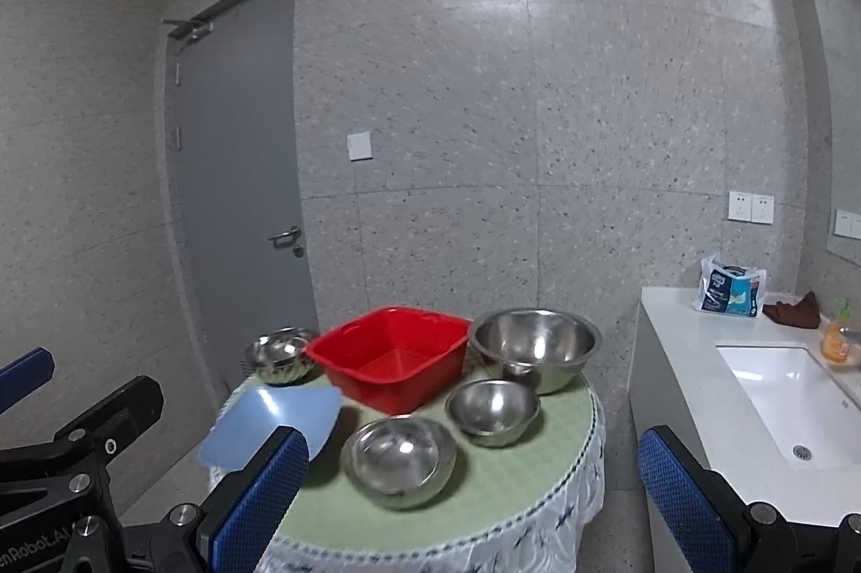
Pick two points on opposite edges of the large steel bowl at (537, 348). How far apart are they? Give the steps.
Physical size ~ 18.3 cm
Edges: (472, 323), (584, 364)
Size in pixels = sqrt((584 - 472)**2 + (364 - 323)**2) = 119 px
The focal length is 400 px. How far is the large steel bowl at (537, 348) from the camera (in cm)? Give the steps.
Depth = focal length * physical size / size in pixels = 400 * 18.3 / 119 = 61.5 cm
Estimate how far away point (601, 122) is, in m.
1.015
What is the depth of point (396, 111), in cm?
112.9
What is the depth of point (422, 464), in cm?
41.2
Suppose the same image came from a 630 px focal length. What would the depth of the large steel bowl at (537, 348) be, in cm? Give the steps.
Depth = focal length * physical size / size in pixels = 630 * 18.3 / 119 = 96.9 cm
